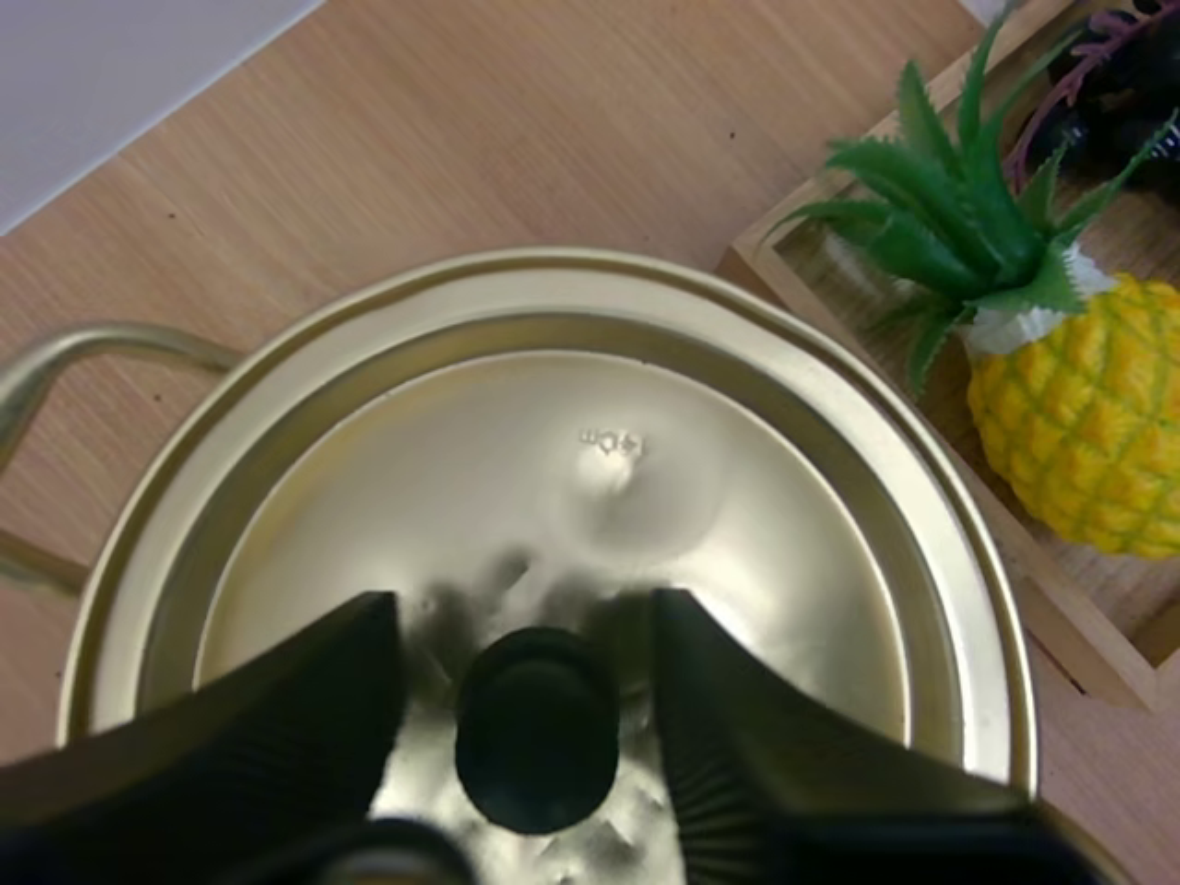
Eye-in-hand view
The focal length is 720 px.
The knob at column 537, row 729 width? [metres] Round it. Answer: 0.02 m.
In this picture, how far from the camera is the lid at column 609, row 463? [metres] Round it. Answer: 0.14 m.
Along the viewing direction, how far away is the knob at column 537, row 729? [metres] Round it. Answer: 0.10 m.
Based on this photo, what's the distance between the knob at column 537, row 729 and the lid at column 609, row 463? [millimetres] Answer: 53 mm.
